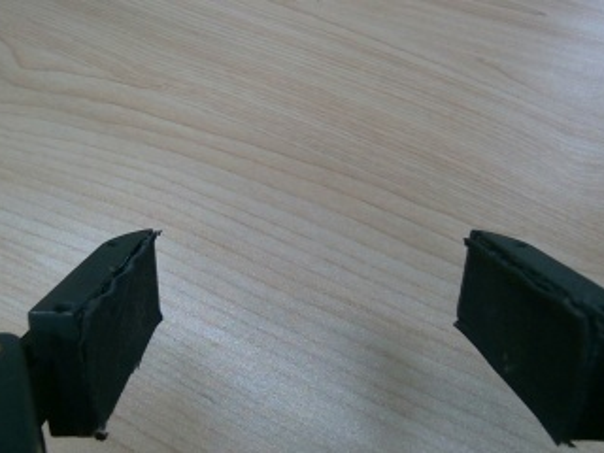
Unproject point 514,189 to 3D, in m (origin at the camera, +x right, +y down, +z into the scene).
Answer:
(0.082, -0.014, 0.164)

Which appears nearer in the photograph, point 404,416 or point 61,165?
point 404,416

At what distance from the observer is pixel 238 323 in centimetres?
12.6

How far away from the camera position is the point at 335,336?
12.7 cm

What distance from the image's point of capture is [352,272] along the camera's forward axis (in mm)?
139

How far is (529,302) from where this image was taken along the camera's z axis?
0.075m

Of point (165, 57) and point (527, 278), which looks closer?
point (527, 278)

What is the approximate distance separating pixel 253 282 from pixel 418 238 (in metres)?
0.060

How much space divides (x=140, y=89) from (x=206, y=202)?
7.0 centimetres

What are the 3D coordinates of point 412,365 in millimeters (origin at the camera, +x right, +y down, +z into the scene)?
(33, 41, 125)

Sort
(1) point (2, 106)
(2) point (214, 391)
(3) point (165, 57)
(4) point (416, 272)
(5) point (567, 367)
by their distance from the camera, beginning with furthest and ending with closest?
(3) point (165, 57)
(1) point (2, 106)
(4) point (416, 272)
(2) point (214, 391)
(5) point (567, 367)

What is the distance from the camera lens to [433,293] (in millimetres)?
138

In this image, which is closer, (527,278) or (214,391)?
(527,278)

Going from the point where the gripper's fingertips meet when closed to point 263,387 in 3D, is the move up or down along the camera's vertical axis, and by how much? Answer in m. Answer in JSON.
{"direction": "down", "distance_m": 0.040}

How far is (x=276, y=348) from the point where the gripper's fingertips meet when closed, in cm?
3.3

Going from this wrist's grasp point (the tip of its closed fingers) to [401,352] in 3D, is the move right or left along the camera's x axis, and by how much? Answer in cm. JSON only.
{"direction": "right", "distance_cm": 2.9}

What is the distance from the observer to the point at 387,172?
16.3 centimetres

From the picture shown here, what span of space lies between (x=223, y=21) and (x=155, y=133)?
8.2 cm

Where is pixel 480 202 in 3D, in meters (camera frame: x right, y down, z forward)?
(0.067, -0.009, 0.159)

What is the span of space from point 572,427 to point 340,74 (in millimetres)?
163

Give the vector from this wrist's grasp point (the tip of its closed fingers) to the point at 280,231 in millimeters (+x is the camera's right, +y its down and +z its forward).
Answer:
(-9, -5, 32)

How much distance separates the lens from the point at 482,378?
0.125 m

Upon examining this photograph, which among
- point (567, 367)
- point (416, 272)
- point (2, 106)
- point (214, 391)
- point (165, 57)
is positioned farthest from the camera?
point (165, 57)

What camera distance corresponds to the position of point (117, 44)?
192 millimetres

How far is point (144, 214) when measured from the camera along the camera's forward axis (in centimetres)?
14.4

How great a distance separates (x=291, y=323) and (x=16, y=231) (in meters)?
0.101

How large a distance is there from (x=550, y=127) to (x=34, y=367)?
0.204 metres
